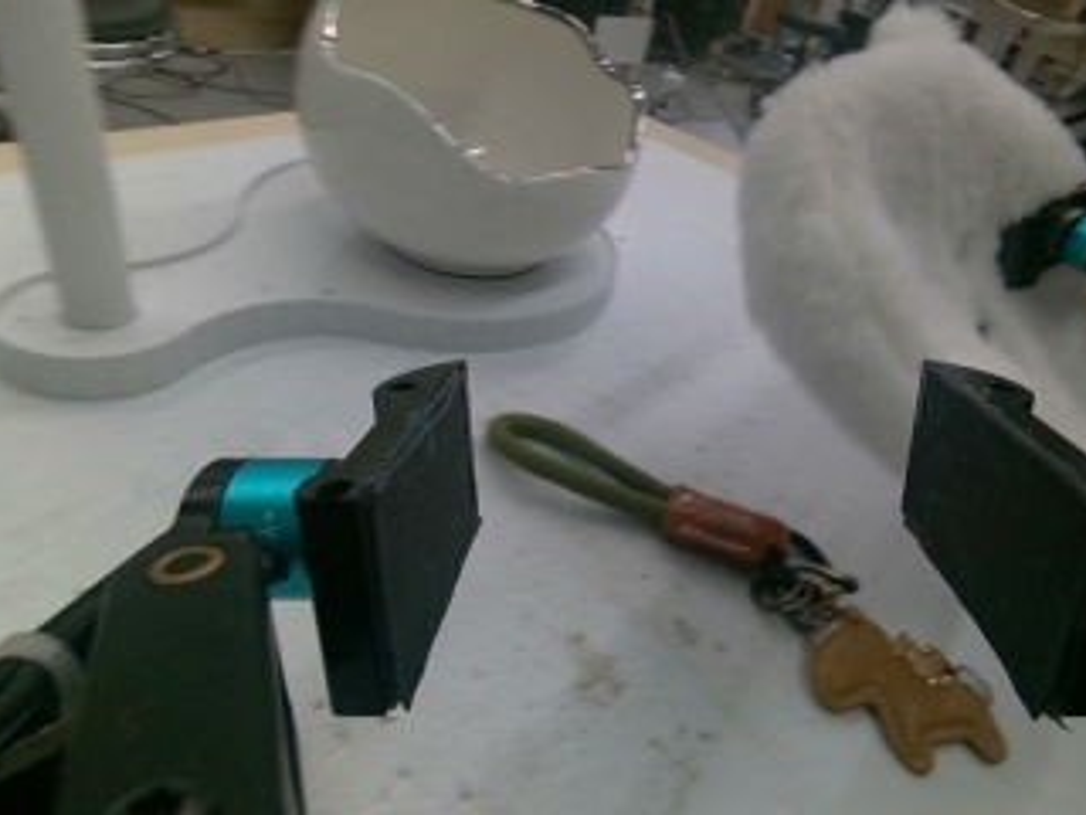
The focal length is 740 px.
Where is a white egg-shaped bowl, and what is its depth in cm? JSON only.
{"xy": [470, 117], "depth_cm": 34.9}
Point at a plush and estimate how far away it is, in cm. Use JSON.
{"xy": [904, 154], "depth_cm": 19.0}
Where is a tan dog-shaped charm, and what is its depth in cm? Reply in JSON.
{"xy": [880, 674], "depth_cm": 20.4}
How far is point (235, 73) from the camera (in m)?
2.26
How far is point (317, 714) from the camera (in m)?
0.17
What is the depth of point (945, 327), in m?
0.19
